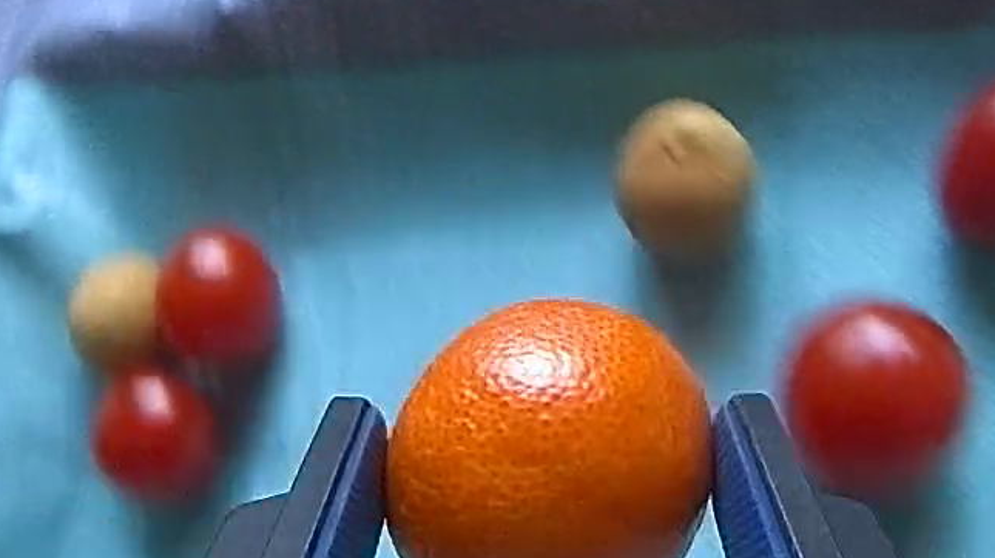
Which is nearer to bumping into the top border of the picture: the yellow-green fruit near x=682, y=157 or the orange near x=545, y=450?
The yellow-green fruit.
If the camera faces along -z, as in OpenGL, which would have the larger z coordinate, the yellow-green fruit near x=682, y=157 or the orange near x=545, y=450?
The orange.
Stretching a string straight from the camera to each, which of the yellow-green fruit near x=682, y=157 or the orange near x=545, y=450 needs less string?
The orange.
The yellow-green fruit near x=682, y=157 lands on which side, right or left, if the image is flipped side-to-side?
Left.
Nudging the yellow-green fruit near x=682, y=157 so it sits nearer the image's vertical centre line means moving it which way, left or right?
Left.
